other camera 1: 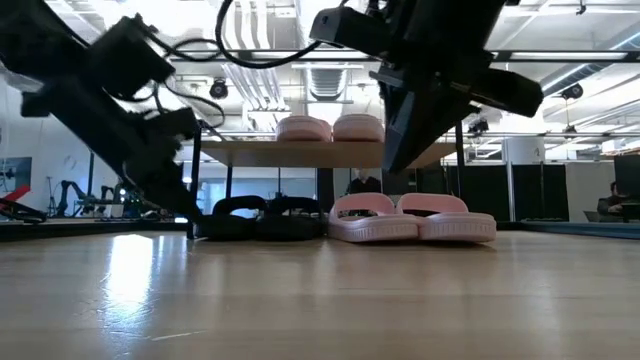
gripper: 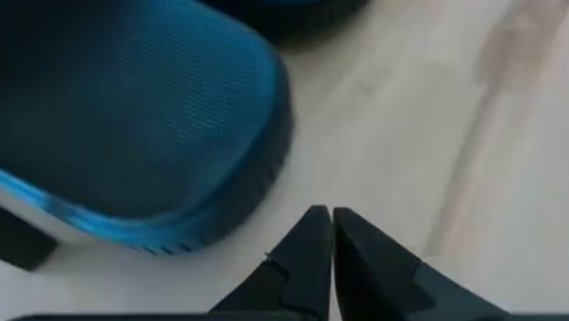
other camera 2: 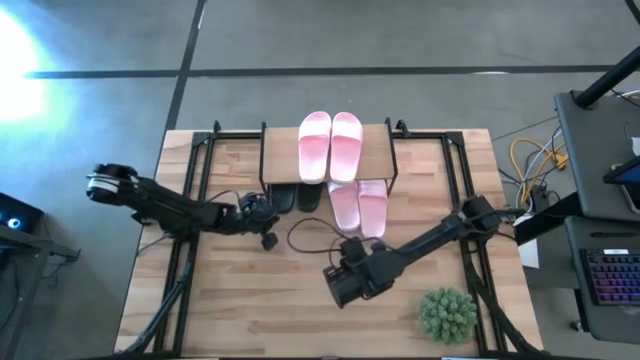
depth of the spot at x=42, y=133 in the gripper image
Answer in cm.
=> Approximately 10.7 centimetres.
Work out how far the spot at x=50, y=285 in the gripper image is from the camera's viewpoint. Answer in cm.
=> Around 12.4 centimetres.
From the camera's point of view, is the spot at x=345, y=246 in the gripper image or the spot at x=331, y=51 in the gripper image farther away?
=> The spot at x=331, y=51 in the gripper image is the farther one.
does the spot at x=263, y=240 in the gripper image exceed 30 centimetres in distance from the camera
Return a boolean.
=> false
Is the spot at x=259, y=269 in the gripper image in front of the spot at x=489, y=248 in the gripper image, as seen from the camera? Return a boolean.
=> true
